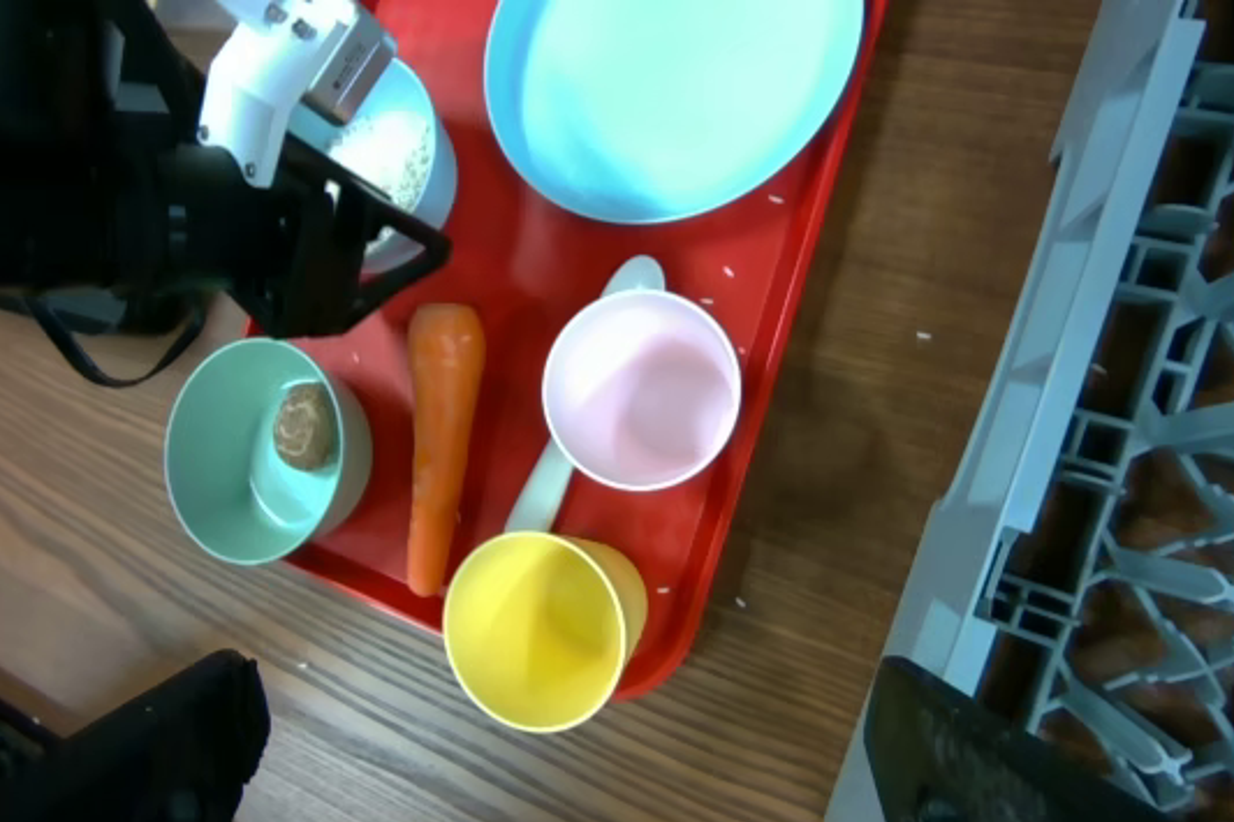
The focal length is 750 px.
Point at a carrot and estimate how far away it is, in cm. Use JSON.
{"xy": [450, 346], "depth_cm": 36.6}
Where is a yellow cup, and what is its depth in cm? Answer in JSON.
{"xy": [547, 593], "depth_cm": 35.8}
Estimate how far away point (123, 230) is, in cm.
25.4
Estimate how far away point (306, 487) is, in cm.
42.9
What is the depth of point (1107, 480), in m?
0.28
